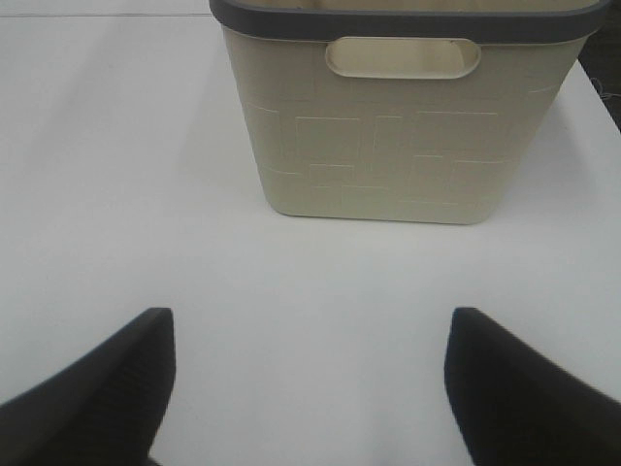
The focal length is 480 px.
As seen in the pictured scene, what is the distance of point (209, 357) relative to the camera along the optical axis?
352 millimetres

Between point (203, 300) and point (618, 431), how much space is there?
34.0 centimetres

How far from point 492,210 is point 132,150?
348mm

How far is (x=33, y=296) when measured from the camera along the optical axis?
1.271 feet

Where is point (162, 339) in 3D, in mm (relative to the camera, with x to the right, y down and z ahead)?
(-33, 27, 109)

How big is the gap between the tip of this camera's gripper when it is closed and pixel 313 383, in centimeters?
23.3

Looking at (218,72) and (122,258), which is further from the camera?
(218,72)

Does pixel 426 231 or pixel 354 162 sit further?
pixel 426 231

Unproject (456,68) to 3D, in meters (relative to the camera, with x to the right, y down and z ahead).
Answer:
(0.094, -0.095, 0.313)

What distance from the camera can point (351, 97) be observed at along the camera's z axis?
316mm

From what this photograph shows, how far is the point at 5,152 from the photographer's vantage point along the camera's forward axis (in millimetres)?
493

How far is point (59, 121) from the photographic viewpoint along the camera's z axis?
521mm

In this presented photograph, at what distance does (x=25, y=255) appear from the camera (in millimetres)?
412

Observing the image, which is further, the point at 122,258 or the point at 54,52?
the point at 54,52

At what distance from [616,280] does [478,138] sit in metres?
0.169

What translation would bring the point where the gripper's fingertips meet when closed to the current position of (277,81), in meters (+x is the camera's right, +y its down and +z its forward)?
(-0.022, -0.118, 0.192)

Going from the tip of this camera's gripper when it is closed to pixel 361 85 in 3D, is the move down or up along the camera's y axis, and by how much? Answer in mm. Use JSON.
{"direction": "up", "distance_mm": 114}

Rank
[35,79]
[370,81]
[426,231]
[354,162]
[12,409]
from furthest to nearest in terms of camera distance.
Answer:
[35,79], [426,231], [354,162], [370,81], [12,409]

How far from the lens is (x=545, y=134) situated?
499 millimetres

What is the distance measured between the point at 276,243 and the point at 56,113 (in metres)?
0.302

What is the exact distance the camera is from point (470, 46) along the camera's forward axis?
0.958 ft

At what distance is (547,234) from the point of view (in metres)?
0.418

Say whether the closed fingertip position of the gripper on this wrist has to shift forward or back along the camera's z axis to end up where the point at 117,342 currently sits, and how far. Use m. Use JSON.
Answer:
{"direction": "back", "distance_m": 0.024}

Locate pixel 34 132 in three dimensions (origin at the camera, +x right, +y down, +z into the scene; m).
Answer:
(-0.288, -0.087, 0.511)

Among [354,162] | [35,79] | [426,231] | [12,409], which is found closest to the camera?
[12,409]

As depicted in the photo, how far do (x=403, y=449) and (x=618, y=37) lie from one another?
2000mm

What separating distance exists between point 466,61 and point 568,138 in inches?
10.11
